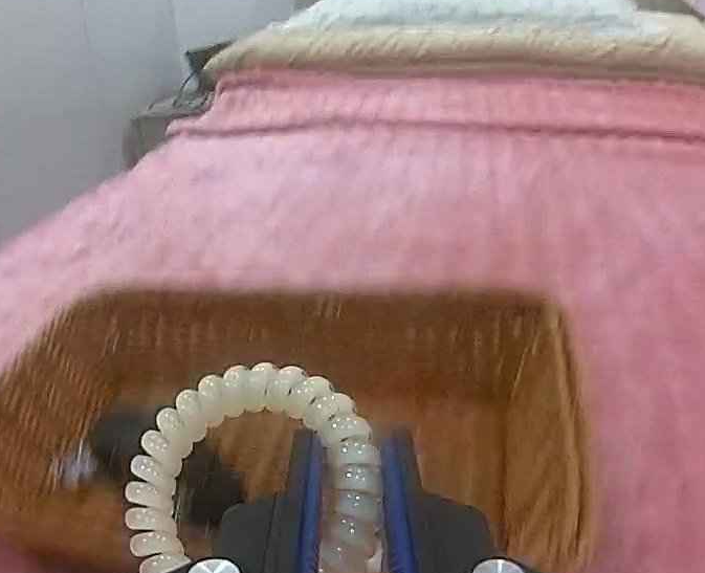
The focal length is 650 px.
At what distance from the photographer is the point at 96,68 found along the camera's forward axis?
5.447ft

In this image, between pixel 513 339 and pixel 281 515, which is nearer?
pixel 281 515

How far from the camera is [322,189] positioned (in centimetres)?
72.4

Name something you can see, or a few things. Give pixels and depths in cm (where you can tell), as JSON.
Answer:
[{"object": "cream spiral coil bracelet", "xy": [242, 398]}, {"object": "basket", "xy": [525, 382], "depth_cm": 31.6}]

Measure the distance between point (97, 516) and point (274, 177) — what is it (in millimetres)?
543

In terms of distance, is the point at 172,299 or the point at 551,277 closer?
the point at 172,299

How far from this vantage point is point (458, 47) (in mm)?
1086

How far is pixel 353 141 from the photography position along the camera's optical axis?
0.882 metres

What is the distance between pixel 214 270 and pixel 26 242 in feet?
0.879

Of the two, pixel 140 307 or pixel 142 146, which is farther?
pixel 142 146

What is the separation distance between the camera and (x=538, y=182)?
2.257 ft

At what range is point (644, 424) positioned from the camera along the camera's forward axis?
1.065ft

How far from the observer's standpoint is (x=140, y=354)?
1.258 ft

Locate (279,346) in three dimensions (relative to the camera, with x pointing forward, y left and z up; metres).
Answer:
(0.364, 0.041, -0.034)

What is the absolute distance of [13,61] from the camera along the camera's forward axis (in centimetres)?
135.1

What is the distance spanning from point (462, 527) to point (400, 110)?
93.2cm

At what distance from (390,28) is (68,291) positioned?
2.777 feet

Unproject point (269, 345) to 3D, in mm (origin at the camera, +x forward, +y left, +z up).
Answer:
(365, 47, -33)
